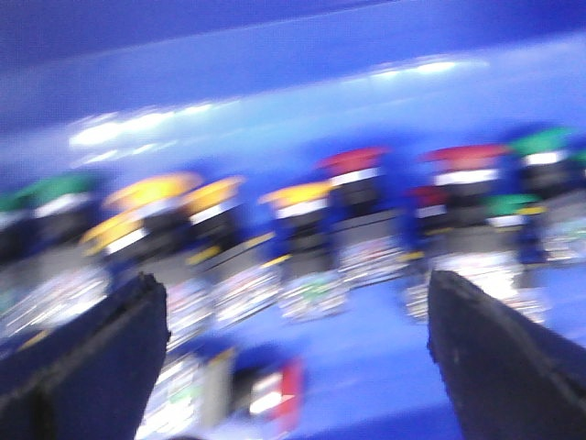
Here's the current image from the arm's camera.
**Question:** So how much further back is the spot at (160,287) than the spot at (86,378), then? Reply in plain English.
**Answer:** Around 3.5 cm, I think.

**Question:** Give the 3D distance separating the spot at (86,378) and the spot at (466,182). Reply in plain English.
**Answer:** I'd say 22.6 cm.

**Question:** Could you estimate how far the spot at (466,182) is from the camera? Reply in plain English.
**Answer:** The depth is 25.5 cm.

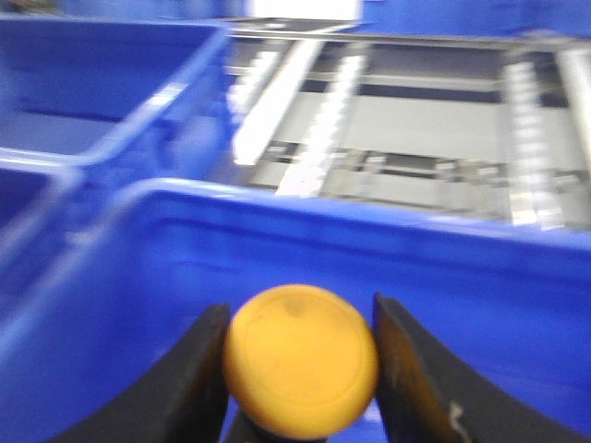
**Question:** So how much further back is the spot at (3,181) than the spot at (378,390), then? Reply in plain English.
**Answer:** Around 26.8 cm, I think.

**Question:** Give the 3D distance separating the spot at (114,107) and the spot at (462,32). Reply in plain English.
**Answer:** I'd say 85.3 cm.

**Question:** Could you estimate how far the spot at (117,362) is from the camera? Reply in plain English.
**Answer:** The depth is 33.9 cm.

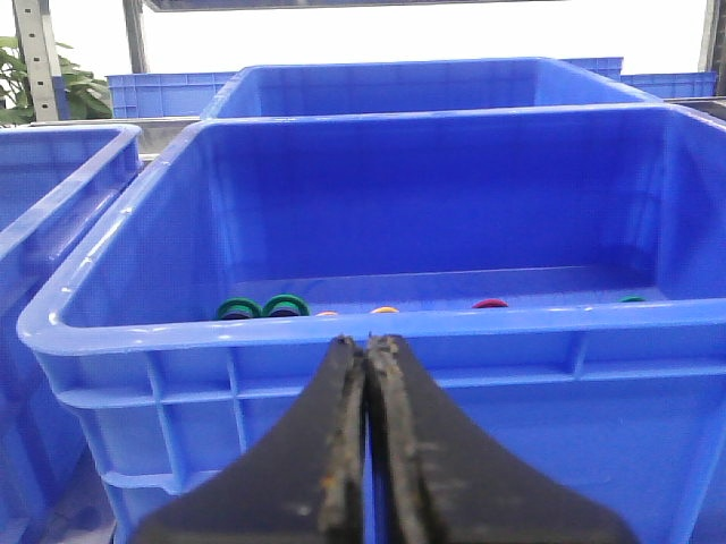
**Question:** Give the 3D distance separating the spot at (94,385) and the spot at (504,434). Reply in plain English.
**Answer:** I'd say 16.5 cm.

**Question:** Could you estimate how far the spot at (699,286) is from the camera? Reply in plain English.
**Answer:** The depth is 45.9 cm.

